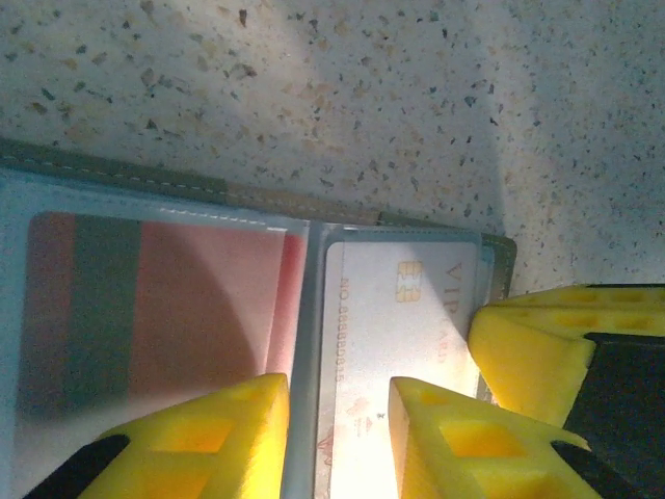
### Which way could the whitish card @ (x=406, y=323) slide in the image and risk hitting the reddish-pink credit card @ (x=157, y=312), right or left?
Left.

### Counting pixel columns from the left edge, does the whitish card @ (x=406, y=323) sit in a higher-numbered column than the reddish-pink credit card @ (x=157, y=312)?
Yes.

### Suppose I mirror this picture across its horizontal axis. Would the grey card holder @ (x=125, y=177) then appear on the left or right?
Left.

